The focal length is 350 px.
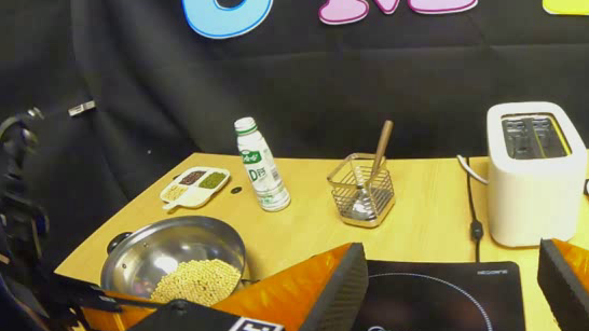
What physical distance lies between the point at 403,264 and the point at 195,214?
1.693ft

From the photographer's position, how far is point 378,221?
0.581 metres

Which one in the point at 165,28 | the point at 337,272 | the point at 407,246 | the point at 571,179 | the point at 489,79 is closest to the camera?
the point at 337,272

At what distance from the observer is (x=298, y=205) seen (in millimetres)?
723

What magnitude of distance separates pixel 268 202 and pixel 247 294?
0.594 metres

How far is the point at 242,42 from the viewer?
86.4 cm

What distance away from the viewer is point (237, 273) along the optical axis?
0.534 meters

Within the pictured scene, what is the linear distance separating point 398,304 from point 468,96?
583mm

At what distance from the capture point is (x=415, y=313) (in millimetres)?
339

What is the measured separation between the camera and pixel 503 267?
0.344 metres

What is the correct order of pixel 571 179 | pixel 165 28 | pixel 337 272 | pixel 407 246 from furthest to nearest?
pixel 165 28 → pixel 407 246 → pixel 571 179 → pixel 337 272

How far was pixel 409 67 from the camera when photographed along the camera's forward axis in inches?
28.61

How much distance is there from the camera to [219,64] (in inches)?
36.40

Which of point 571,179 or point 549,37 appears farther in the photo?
point 549,37

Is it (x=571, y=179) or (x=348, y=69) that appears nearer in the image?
(x=571, y=179)

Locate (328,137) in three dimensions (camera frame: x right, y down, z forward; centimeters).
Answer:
(9.1, -8.4, 91.3)

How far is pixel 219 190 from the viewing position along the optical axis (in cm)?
86.6

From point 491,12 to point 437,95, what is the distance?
10.03 inches

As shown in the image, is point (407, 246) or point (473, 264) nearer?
point (473, 264)

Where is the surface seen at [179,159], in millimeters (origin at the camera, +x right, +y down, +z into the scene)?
(-411, -4, 1172)

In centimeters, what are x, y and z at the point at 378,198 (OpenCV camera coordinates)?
(13.9, 6.5, 58.0)

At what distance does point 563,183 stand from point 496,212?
10.6cm

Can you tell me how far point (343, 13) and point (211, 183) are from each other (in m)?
0.556
